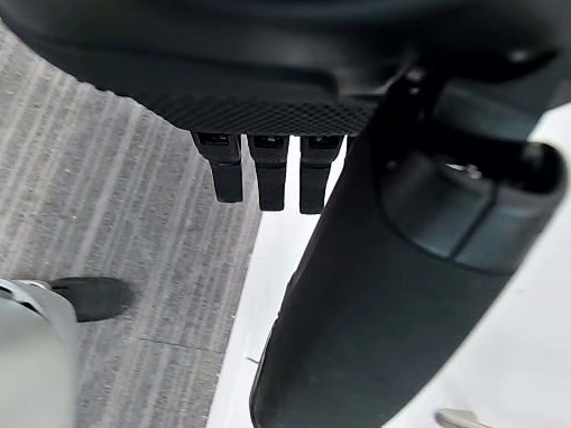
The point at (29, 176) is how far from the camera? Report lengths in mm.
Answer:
About 547 mm.
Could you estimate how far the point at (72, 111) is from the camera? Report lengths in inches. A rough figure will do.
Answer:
About 23 in.
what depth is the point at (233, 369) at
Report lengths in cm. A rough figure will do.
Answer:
About 56 cm.
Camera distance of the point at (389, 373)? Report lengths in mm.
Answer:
About 63 mm.
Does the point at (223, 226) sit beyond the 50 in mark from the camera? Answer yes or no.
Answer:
No.
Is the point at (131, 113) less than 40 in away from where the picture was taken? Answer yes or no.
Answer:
Yes.
